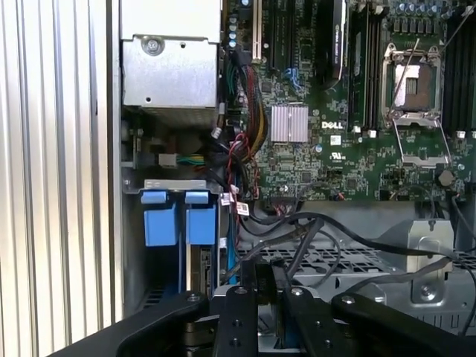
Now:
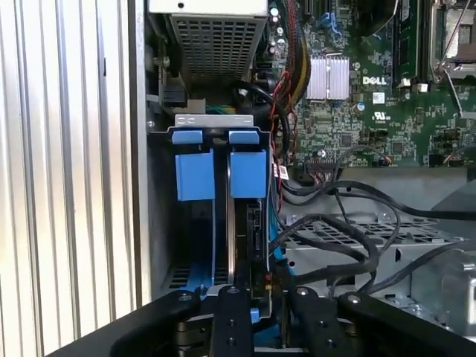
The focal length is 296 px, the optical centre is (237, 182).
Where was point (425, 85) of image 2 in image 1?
[374, 132]
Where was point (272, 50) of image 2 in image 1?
[241, 100]
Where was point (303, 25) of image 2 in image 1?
[269, 76]
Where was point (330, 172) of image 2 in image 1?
[291, 204]
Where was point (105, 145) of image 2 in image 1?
[95, 177]
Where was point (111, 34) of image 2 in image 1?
[102, 81]
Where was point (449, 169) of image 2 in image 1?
[398, 203]
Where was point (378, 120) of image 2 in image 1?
[335, 160]
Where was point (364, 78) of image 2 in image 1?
[323, 123]
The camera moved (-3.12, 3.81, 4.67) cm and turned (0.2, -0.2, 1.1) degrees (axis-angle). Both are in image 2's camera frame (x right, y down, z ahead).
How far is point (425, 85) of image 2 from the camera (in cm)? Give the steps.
Match in image 1: (374, 132)
Lens distortion: small
With the camera's turn undone = (374, 132) rotated by (-0.2, 0.2, -1.1) degrees = (374, 130)
Disparity in x = 374 - 425 = -51 px
Pixels from centre = 374 - 237 = 137 px
Depth = (focal length * move right - pixels from centre * move ahead) / disparity = (296 * (-3.12) - 137 * 4.67) / (-51) = (-923.52 - 639.79) / (-51) = -1563.31 / (-51) = 30.7 cm
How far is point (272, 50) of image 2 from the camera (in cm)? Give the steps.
Match in image 1: (241, 100)
Lens distortion: small
With the camera's turn undone = (241, 100) rotated by (-0.2, 0.2, -1.1) degrees = (240, 101)
Disparity in y = 101 - 50 = 51 px
Pixels from centre = 101 - 182 = -81 px
Depth = (focal length * move down - pixels from centre * move ahead) / disparity = (296 * 3.81 - (-81) * 4.67) / 51 = (1127.76 - (-378.27)) / 51 = 1506.03 / 51 = 29.5 cm
